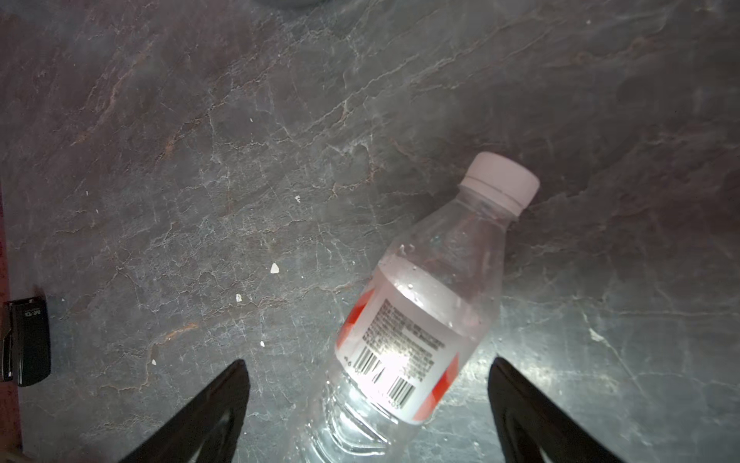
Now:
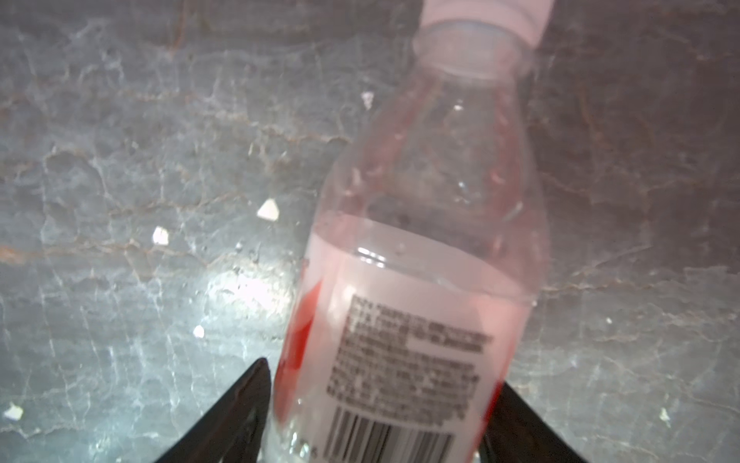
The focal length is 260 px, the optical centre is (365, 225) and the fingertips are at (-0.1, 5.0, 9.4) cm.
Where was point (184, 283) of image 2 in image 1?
[251, 319]
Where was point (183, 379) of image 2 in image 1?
[261, 374]
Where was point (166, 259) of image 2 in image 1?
[242, 308]
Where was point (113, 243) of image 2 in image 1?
[223, 307]
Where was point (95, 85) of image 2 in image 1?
[208, 241]
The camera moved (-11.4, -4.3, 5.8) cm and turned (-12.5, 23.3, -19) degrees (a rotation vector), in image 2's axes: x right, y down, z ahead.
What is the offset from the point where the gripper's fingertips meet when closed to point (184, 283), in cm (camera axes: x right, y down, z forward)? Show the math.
Same point in image 1: (251, 319)
Lens distortion: small
Without the rotation = (251, 319) rotated by (12.5, -23.3, 19) degrees = (72, 206)
Shift in x = 72 - 184 = -112 px
Pixels from centre = 72 - 365 = -293 px
Depth = (focal length * move right - pixels from centre * move ahead) / shift = (260 * (-11.4) - (-293) * 5.8) / (-112) = (-2964 - (-1699.4)) / (-112) = -1264.6 / (-112) = 11.3 cm
Right of the camera = (x - centre x) * depth / focal length = (184 - 365) * 11.3 / 260 = -7.9 cm
Down from the camera = (y - centre y) * depth / focal length = (283 - 225) * 11.3 / 260 = 2.5 cm
From the fingertips = (right, down, depth) - fingertips = (-7.9, 2.5, 11.3) - (-0.1, 5.0, 9.4) = (-7.8, -2.5, 1.9) cm
Would the fingertips close on that exact spot? no
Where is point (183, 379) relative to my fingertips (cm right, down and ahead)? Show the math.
Same point in image 1: (261, 374)
Lens distortion: small
Without the rotation = (261, 374) rotated by (12.5, -23.3, 19) degrees = (75, 273)
Shift in x = 75 - 183 = -108 px
Pixels from centre = 75 - 365 = -290 px
Depth = (focal length * move right - pixels from centre * move ahead) / shift = (260 * (-11.4) - (-290) * 5.8) / (-108) = (-2964 - (-1682)) / (-108) = -1282 / (-108) = 11.9 cm
Right of the camera ~ -8.4 cm
Down from the camera ~ 6.6 cm
From the fingertips = (right, down, depth) - fingertips = (-8.4, 6.6, 11.9) - (-0.1, 5.0, 9.4) = (-8.3, 1.6, 2.5) cm
Would the fingertips close on that exact spot? no
